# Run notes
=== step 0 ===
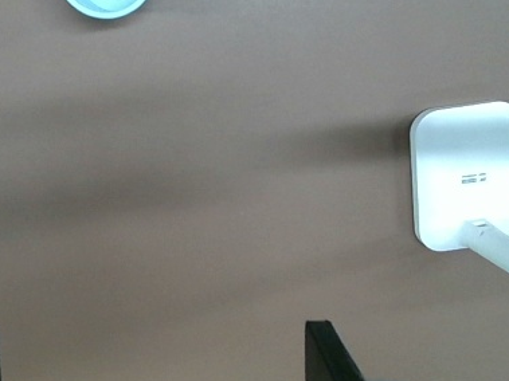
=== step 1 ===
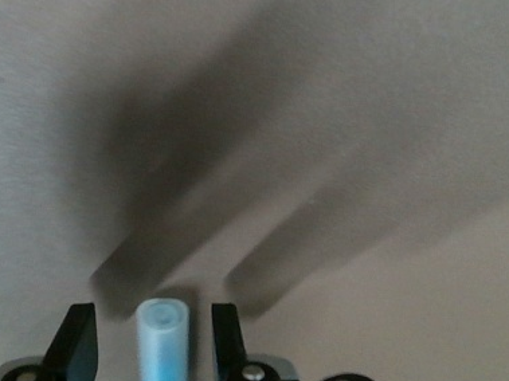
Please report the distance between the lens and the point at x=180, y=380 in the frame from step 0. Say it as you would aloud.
Twenty-six inches
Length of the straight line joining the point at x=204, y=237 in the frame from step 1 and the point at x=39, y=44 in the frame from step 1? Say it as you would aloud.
Three inches
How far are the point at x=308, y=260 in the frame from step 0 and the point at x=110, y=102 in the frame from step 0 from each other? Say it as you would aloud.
Twelve inches
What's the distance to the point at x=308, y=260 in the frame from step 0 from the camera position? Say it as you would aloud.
Twenty-five inches
